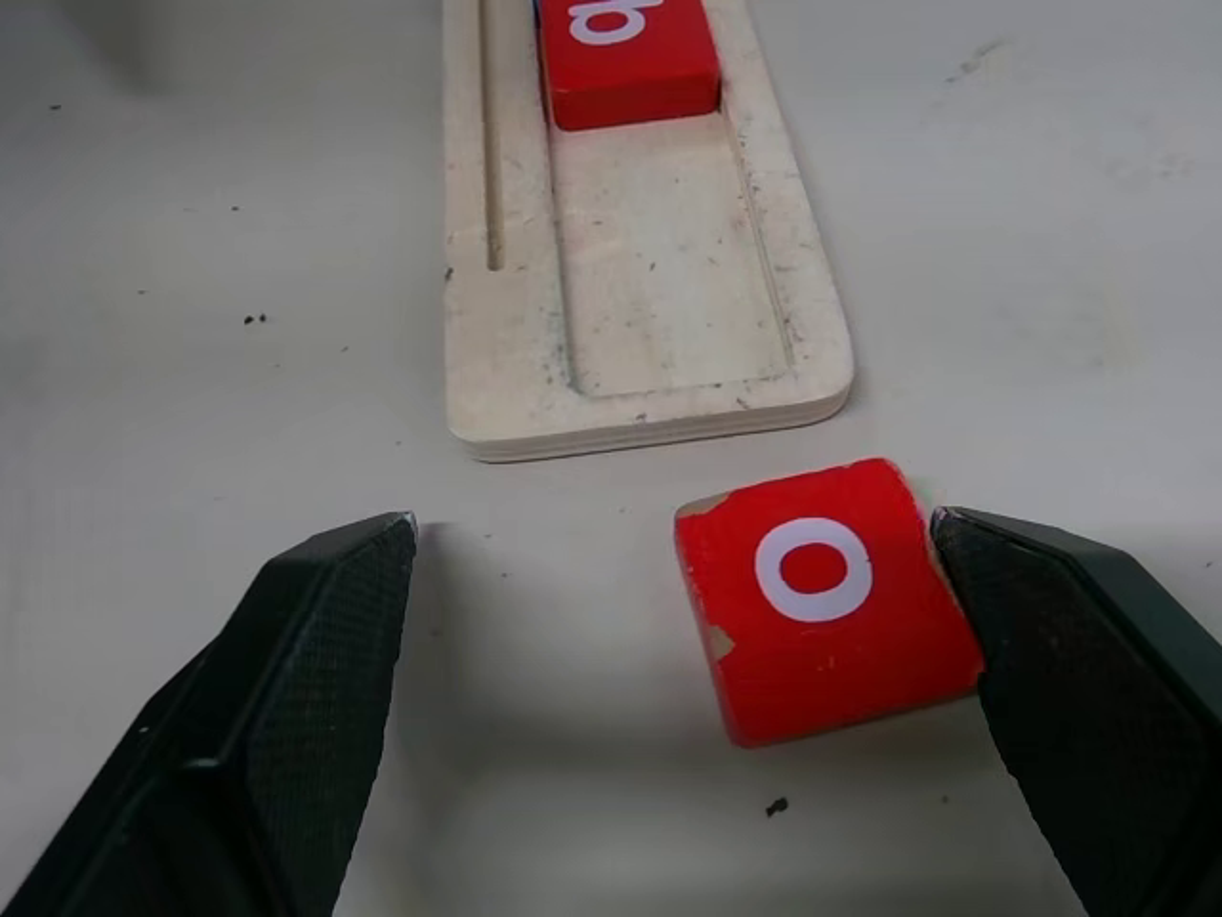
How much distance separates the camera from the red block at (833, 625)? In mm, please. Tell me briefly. From where the picture was taken, the red block at (833, 625) is about 89 millimeters away.
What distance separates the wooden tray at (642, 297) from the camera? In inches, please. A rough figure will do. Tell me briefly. The camera sees the wooden tray at (642, 297) at a depth of 5 inches.
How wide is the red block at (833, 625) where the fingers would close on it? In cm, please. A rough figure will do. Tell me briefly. Side to side, the width of the red block at (833, 625) is about 3 centimeters.
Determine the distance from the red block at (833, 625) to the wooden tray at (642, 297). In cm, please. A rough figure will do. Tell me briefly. distance from the red block at (833, 625) to the wooden tray at (642, 297) is roughly 6 centimeters
